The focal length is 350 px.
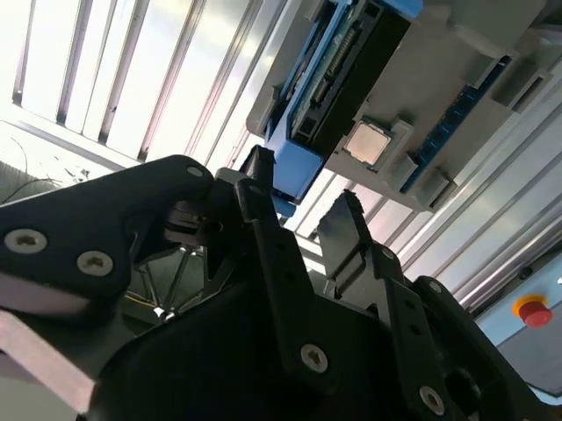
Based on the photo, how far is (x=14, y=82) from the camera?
314mm

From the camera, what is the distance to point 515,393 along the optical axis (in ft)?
0.274

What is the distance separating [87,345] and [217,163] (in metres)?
0.300

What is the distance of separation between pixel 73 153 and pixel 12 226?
32.5 centimetres

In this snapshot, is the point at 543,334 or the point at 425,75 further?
the point at 543,334

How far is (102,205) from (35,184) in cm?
151.4

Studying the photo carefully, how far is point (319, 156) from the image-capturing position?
0.562 ft

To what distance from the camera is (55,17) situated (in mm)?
285

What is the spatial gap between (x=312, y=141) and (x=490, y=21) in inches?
3.67

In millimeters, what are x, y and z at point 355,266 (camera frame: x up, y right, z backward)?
(-20, 26, -119)

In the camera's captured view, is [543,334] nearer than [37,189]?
Yes

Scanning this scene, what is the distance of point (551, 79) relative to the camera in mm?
300

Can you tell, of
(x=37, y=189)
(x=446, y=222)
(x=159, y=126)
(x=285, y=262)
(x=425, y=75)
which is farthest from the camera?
(x=37, y=189)

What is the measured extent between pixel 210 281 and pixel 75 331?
1.70 inches

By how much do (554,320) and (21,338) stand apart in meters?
0.529

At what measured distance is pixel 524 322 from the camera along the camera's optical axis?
38.6cm

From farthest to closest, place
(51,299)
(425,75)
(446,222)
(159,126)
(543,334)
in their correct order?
(543,334) → (446,222) → (159,126) → (425,75) → (51,299)

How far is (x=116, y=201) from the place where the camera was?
0.082 meters

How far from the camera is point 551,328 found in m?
0.422

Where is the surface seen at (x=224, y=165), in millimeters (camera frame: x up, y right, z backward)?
(44, -56, -353)

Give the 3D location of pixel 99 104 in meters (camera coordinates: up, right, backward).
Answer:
(0.097, -0.167, -0.322)

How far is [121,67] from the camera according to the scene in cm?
30.5

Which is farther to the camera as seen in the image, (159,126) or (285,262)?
(159,126)
